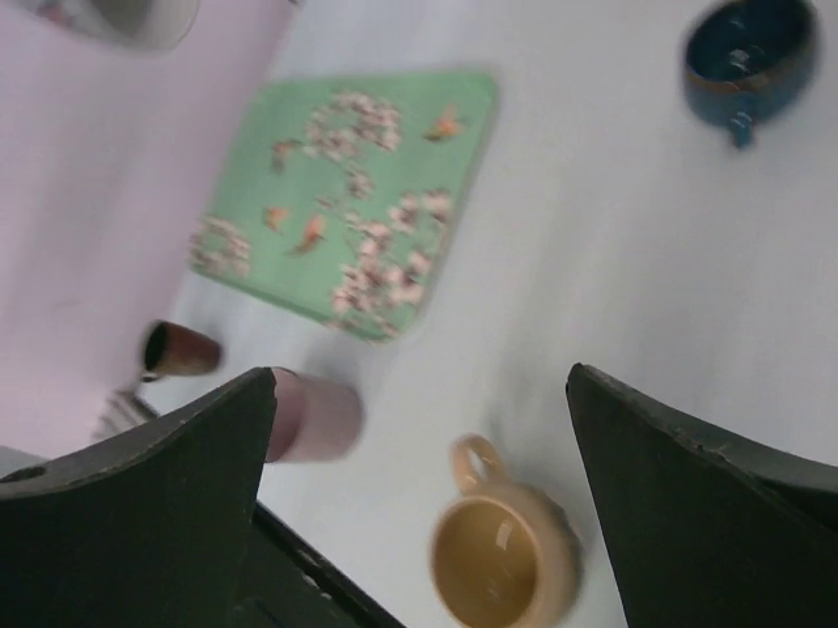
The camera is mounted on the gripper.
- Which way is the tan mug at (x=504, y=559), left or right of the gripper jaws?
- Right.
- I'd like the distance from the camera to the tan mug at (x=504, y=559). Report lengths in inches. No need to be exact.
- Roughly 15 in from the viewpoint.
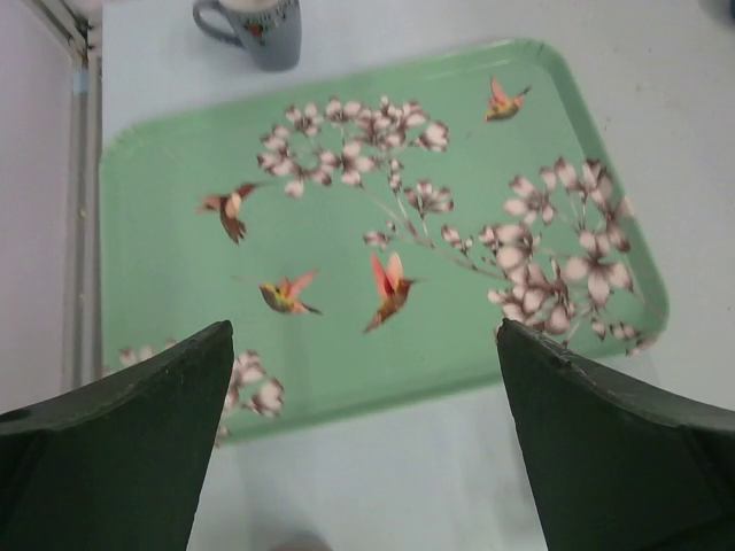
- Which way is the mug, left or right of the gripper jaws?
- Left.
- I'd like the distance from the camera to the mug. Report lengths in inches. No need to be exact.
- Roughly 15 in from the viewpoint.
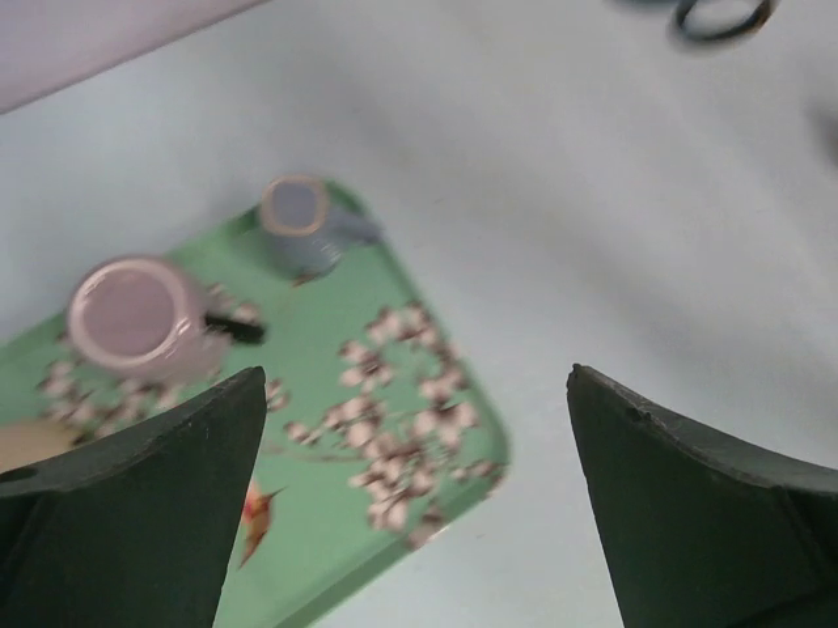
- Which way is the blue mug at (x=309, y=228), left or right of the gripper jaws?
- Left.
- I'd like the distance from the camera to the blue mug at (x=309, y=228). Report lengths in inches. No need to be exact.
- Roughly 14 in from the viewpoint.
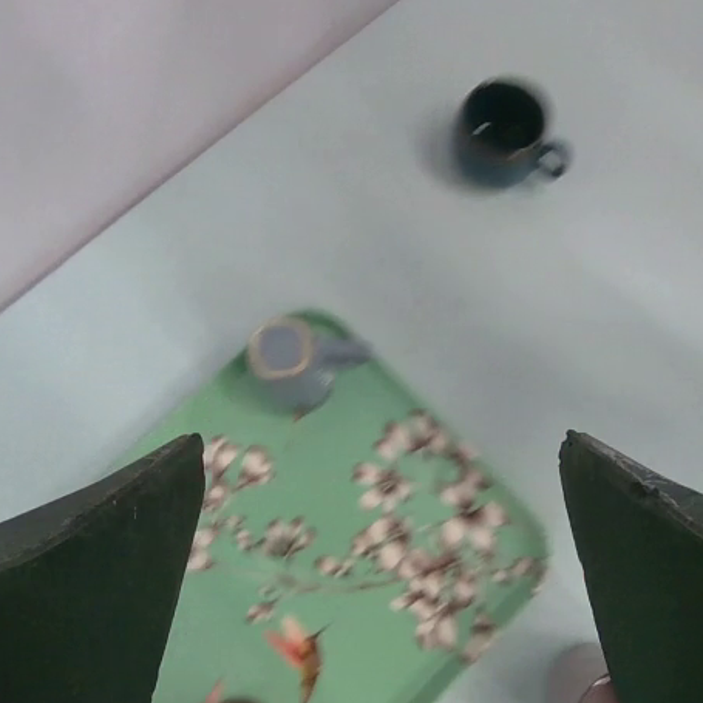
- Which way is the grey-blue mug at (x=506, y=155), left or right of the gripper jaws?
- Right.
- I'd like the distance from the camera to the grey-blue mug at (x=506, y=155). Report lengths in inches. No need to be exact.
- Roughly 20 in from the viewpoint.
